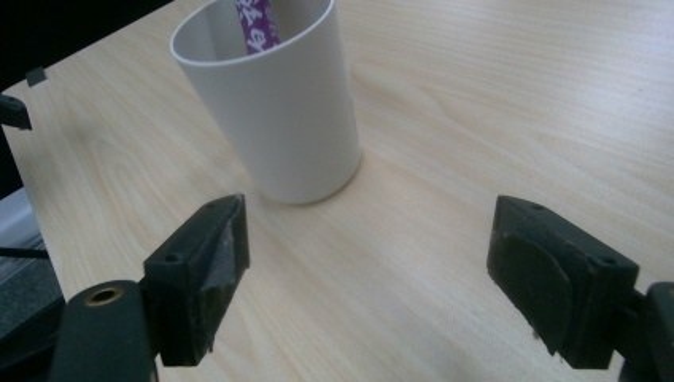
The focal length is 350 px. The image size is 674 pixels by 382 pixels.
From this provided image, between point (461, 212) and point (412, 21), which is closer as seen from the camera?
point (461, 212)

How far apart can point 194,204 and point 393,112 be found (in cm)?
14.7

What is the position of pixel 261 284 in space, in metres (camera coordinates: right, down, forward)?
(-0.039, 0.048, 0.178)

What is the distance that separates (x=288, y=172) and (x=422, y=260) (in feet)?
0.264

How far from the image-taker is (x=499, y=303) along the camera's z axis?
147 millimetres

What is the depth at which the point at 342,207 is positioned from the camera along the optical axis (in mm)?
198

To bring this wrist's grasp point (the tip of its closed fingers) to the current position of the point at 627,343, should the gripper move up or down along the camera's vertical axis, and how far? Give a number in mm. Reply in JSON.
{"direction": "down", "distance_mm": 22}

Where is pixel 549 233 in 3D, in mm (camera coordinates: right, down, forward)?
(47, 9, 76)

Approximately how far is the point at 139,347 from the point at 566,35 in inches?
12.48

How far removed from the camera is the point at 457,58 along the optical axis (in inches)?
10.45

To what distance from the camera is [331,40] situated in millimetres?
142

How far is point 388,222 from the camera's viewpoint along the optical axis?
185 mm

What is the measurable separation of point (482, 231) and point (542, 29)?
19.4 cm

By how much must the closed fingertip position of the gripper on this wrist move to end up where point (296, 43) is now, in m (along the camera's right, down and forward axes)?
(-0.024, -0.062, 0.017)

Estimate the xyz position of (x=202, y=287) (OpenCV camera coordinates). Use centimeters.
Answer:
(-2.8, 2.0, 7.1)

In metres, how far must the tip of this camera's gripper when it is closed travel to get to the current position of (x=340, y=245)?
0.074

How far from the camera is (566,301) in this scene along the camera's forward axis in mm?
71

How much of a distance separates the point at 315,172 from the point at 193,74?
2.95 inches

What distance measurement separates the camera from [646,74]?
213 mm

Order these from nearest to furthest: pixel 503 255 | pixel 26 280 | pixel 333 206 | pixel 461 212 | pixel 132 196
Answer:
1. pixel 503 255
2. pixel 461 212
3. pixel 333 206
4. pixel 132 196
5. pixel 26 280

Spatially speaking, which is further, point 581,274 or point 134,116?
point 134,116

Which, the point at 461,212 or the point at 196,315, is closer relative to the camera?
the point at 196,315

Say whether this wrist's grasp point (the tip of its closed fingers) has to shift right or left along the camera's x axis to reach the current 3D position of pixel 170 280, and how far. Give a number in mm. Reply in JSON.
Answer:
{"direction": "left", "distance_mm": 40}

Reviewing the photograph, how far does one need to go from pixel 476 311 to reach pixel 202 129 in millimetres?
234

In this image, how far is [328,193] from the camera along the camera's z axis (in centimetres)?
20.1

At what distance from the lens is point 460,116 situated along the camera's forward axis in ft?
0.734

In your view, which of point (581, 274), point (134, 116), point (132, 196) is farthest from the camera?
point (134, 116)
